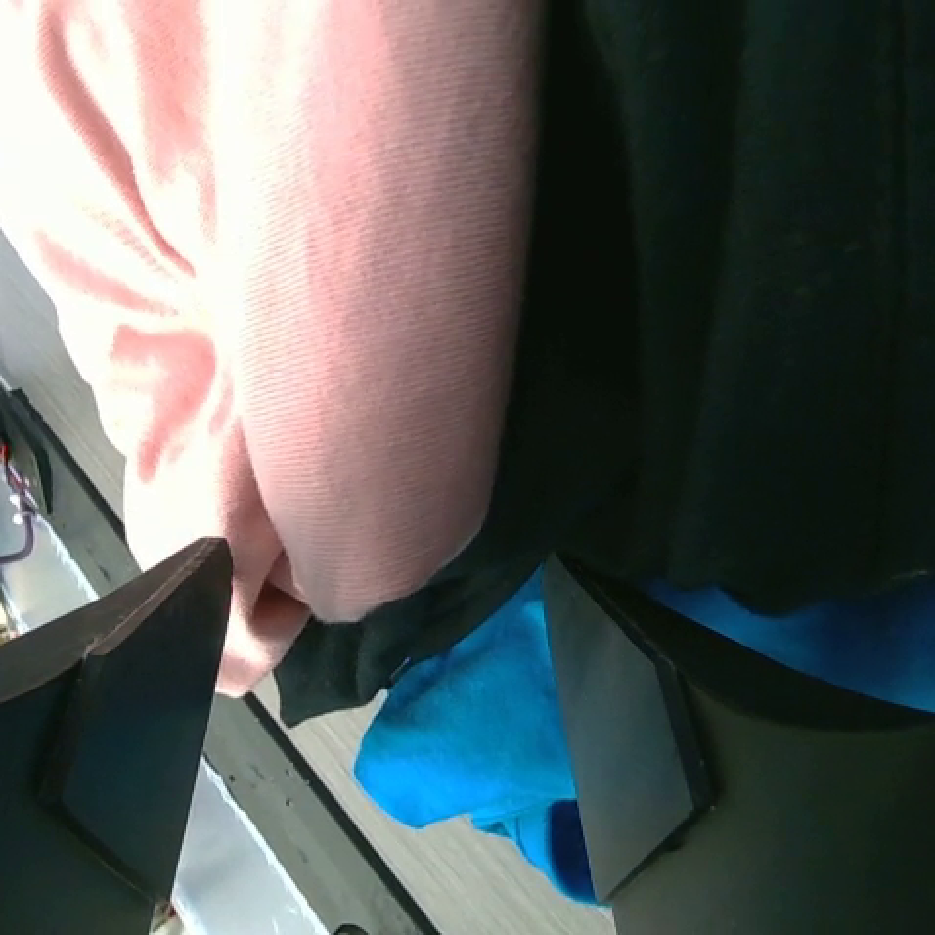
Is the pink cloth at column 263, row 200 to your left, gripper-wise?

yes

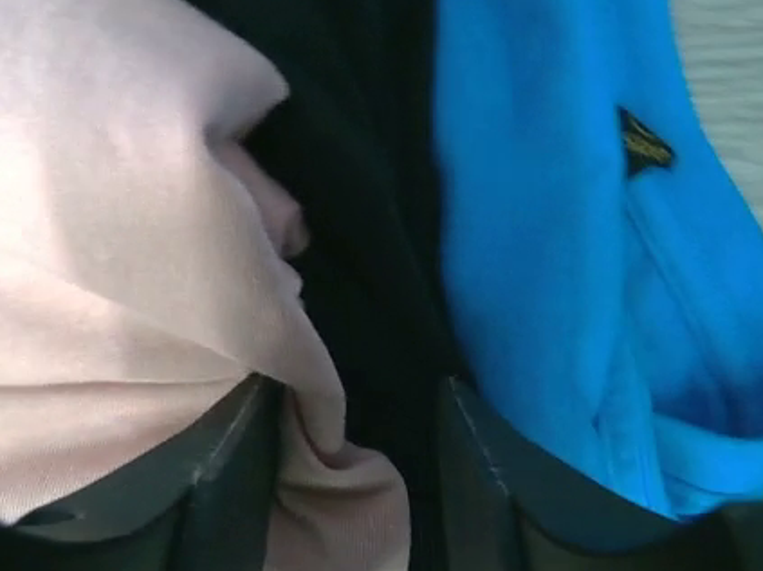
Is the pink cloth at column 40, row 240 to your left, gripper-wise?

yes

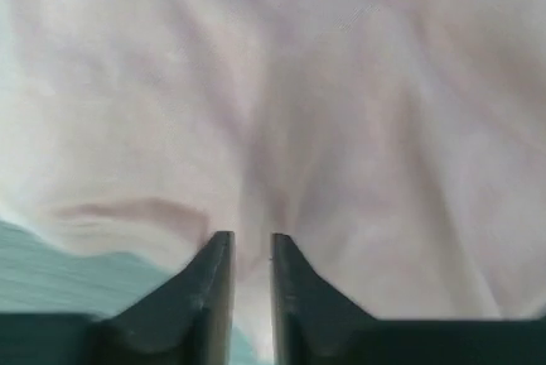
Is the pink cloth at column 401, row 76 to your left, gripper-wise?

no

